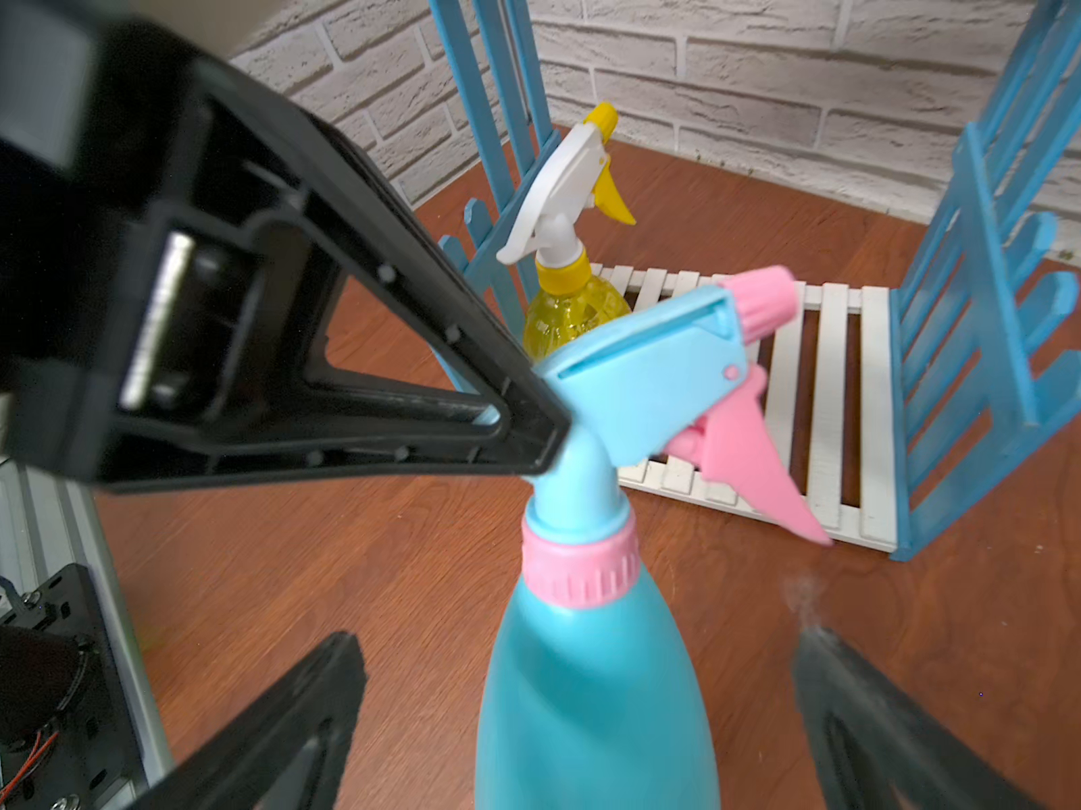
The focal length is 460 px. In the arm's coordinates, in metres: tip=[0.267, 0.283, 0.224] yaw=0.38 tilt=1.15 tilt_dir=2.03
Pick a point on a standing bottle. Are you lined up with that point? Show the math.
Standing bottle: at (592, 700)
Spot straight below the gripper: (603, 680)
Error right in the picture ~ -0.003 m
Error up in the picture ~ -0.004 m
Picture right, in the arm's axes = (cos(yaw), sin(yaw)) = (cos(0.38), sin(0.38)) = (0.929, 0.371)
Picture up, in the arm's axes = (-sin(yaw), cos(yaw)) = (-0.371, 0.929)
Move = error right * picture right + error up * picture up = -0.003 * (0.929, 0.371) + (-0.004) * (-0.371, 0.929) = (-0.001, -0.005) m
Target = tip + move = (0.267, 0.283) + (-0.001, -0.005) = (0.266, 0.278) m
Distance to move = sqrt((-0.001)**2 + (-0.005)**2) = 0.005 m
Lined up (within 0.02 m)? 0.005 < 0.02, so yes
